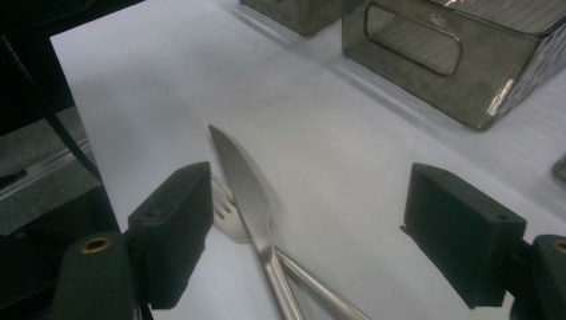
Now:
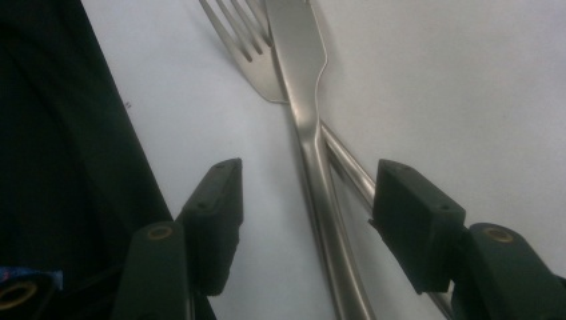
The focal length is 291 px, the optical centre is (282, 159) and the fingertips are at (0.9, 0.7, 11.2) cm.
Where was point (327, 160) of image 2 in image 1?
[284, 273]
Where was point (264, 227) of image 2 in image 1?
out of view
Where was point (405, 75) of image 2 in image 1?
[329, 205]
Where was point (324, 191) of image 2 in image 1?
[285, 296]
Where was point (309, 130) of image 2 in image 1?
[267, 254]
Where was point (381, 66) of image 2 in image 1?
[311, 203]
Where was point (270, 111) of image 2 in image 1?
[240, 249]
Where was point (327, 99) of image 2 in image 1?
[279, 232]
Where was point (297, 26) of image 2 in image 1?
[250, 189]
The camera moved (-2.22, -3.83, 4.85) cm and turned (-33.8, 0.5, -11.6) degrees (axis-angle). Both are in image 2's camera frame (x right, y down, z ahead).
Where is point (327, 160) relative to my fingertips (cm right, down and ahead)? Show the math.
Match in image 1: (284, 273)
Lens distortion: small
With the camera's turn undone = (284, 273) rotated by (33.8, -0.5, 11.6) degrees = (277, 94)
Disparity in y = 94 − 160 = -66 px
Pixels from centre = 94 − 159 = -65 px
Depth = (focal length × move down − pixels from centre × move ahead) ÷ disparity = (291 × (-3.83) − (-65) × 4.85) ÷ (-66) = (-1114.53 − (-315.25)) ÷ (-66) = -799.28 ÷ (-66) = 12.1 cm
Right of the camera = (x − centre x) × depth ÷ focal length = (327 − 282) × 12.1 ÷ 291 = 1.9 cm
Down from the camera = (y − centre y) × depth ÷ focal length = (160 − 159) × 12.1 ÷ 291 = 0.0 cm
Offset = (right, down, depth) − fingertips = (1.9, 0.0, 12.1) − (0.9, 0.7, 11.2) = (1.0, -0.7, 0.9) cm
Between the fingers? maybe
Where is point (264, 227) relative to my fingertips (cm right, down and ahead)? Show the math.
Match in image 1: out of view, so can't triangulate
Estimated depth ≈ 13.1 cm
Right of the camera = (x − centre x) × depth ÷ focal length = (264 − 282) × 13.1 ÷ 291 = -0.8 cm
Down from the camera = (y − centre y) × depth ÷ focal length = (227 − 159) × 13.1 ÷ 291 = 3.1 cm
Offset = (right, down, depth) − fingertips = (-0.8, 3.1, 13.1) − (0.9, 0.7, 11.2) = (-1.7, 2.4, 1.9) cm
Between the fingers? no
